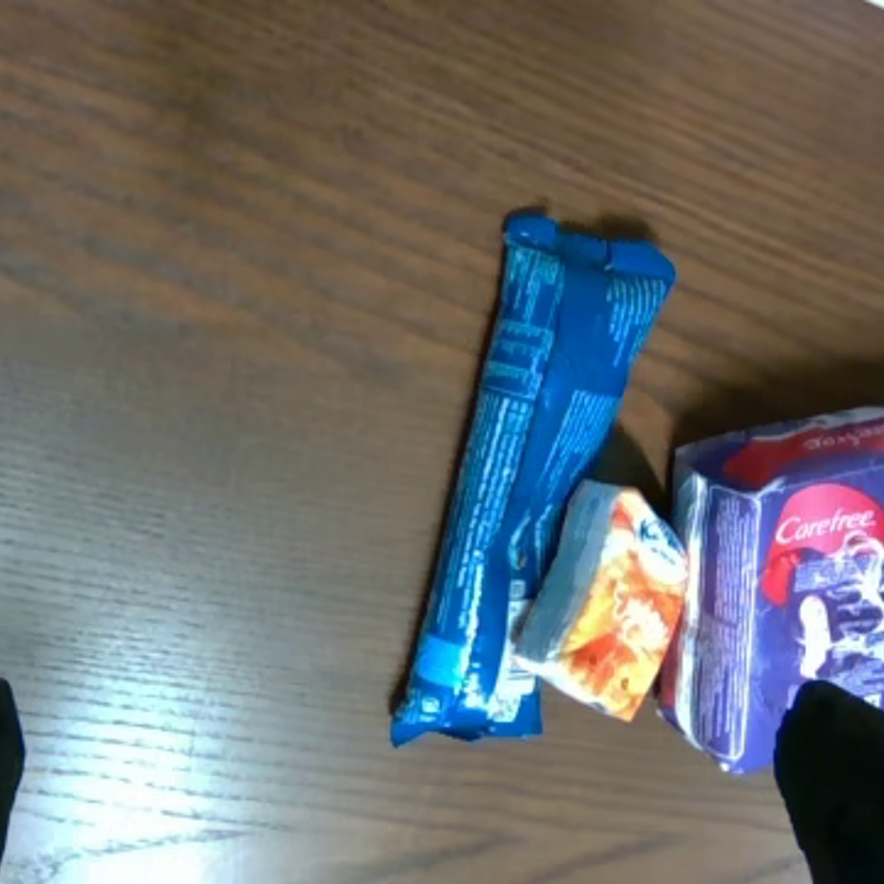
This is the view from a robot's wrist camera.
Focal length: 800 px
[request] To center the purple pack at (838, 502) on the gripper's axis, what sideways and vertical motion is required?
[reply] right 15.7 cm, down 6.9 cm
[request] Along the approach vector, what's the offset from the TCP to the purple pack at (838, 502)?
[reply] 17.2 cm
